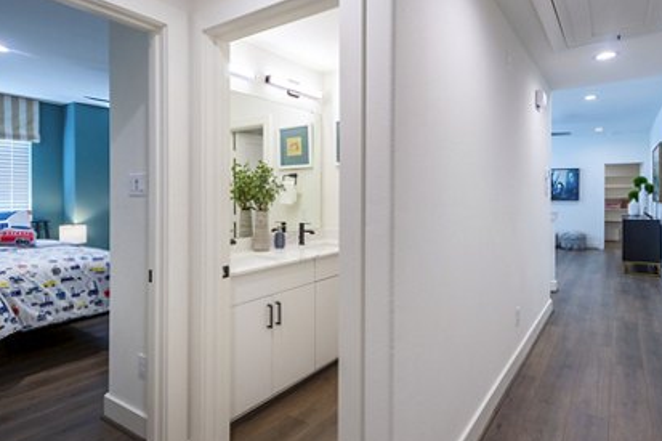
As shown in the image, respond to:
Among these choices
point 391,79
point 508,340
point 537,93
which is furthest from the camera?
point 537,93

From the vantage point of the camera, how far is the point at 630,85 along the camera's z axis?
15.4 feet

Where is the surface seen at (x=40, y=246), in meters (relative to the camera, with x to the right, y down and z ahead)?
(-3.03, 0.29, 4.75)

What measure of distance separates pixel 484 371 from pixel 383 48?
5.67 feet

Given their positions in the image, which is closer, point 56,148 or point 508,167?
point 508,167

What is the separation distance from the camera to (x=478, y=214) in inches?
80.9

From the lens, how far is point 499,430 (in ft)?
6.89

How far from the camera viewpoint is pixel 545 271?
3.96 metres

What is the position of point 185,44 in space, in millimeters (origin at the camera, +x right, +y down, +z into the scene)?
(-603, -737, 1891)

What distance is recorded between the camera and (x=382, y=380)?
51.3 inches

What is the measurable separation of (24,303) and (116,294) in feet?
4.82

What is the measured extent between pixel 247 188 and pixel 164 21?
1.31 m

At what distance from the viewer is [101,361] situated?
330 centimetres

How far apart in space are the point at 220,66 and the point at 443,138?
3.27 feet

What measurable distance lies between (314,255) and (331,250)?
0.23m

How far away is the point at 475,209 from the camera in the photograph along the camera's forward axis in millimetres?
2008

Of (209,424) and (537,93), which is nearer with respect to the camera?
(209,424)

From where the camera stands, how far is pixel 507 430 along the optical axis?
6.88 ft

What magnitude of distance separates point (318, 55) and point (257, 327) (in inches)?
80.4

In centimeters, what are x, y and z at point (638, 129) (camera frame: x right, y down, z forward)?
(584, -172, 765)

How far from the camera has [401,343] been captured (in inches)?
53.6

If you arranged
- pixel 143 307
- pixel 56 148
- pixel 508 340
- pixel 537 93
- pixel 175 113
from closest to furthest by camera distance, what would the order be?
pixel 175 113 < pixel 143 307 < pixel 508 340 < pixel 537 93 < pixel 56 148

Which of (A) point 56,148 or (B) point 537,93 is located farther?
(A) point 56,148
